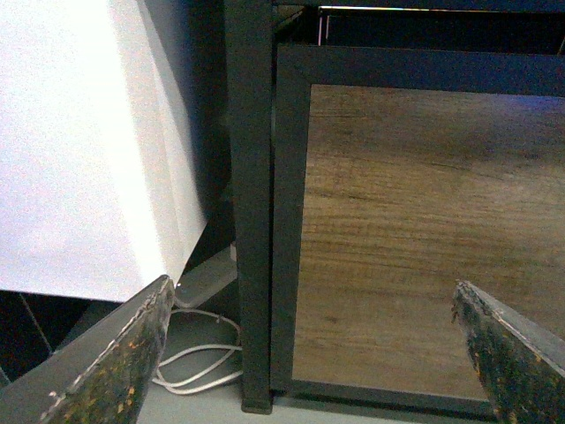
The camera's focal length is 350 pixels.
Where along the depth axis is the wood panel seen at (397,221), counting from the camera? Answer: 37.6 cm
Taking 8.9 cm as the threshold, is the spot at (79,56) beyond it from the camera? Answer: Yes
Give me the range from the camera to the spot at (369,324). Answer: 46.7 cm
